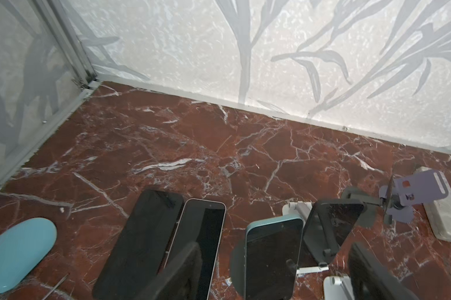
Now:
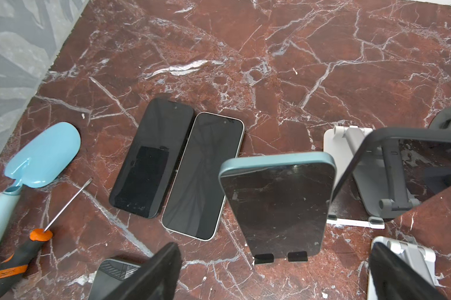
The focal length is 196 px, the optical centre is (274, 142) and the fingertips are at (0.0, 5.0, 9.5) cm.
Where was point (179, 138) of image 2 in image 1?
[171, 222]
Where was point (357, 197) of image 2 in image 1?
[308, 253]
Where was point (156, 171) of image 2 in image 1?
[148, 255]
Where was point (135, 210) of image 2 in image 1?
[122, 297]
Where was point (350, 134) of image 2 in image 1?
[299, 207]
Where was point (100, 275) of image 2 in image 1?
out of view
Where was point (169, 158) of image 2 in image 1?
[161, 241]
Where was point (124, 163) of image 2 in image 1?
[113, 252]
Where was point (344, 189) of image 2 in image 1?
[300, 249]
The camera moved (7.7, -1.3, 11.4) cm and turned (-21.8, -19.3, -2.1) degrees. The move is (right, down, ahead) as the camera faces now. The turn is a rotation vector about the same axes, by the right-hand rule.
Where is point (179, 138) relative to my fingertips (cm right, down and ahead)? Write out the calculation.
In image 1: (171, 222)
Lens distortion: small
Corrected for the turn = (171, 222) rotated by (21.8, 19.3, 2.1) degrees = (248, 137)
Parallax in x = 248 - 179 = 69 px
Pixels from centre = 248 - 274 = -26 px
Depth = (focal length · move right - pixels from centre · move ahead) / parallax = (196 · 7.7 - (-26) · 11.4) / 69 = (1509.2 - (-296.4)) / 69 = 1805.6 / 69 = 26.2 cm
Right of the camera = (x - centre x) · depth / focal length = (179 - 274) · 26.2 / 196 = -12.7 cm
Down from the camera = (y - centre y) · depth / focal length = (138 - 142) · 26.2 / 196 = -0.5 cm
Offset = (right, down, depth) - fingertips = (-12.7, -0.5, 26.2) - (0.0, 5.0, 9.5) = (-12.7, -5.5, 16.7) cm
If I closed now, would that point be between the fingertips? no
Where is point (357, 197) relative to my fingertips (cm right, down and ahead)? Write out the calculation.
In image 1: (308, 253)
Lens distortion: small, but non-square pixels can throw off triangulation
Depth by eye ≈ 16.8 cm
Right of the camera ≈ 7.1 cm
Down from the camera ≈ 4.4 cm
Offset = (right, down, depth) - fingertips = (7.1, 4.4, 16.8) - (0.0, 5.0, 9.5) = (7.1, -0.6, 7.3) cm
If I closed now, would that point be between the fingertips? no
